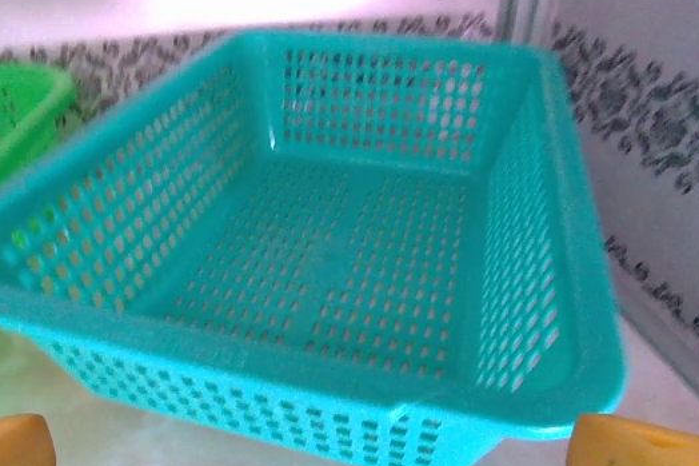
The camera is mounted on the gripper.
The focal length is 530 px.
I'm aiming for the teal basket seen at 323,247: left or right from here? Tell me briefly.
The teal basket seen at 323,247? right.
In the direction the gripper is pointing, how far off is the teal basket seen at 323,247? No need to be exact. Answer in a sentence.
That'd be 10 in.
